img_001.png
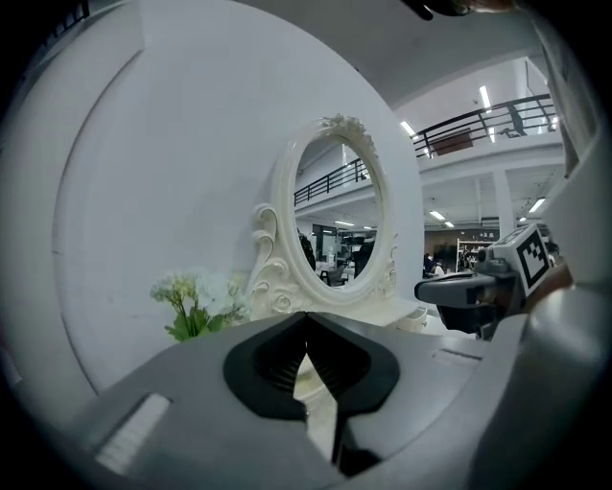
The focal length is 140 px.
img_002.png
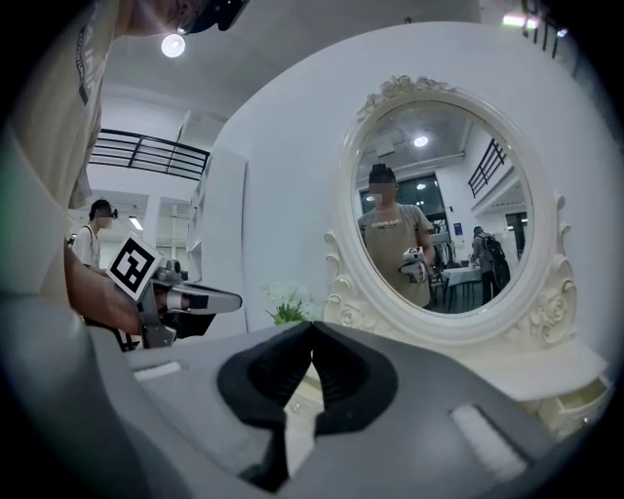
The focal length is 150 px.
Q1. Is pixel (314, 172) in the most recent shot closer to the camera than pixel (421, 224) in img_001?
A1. Yes.

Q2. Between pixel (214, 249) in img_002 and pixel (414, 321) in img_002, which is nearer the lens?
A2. pixel (414, 321) in img_002

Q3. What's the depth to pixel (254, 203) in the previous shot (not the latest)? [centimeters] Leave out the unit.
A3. 36.6

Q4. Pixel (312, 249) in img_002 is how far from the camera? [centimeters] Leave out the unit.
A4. 52.0

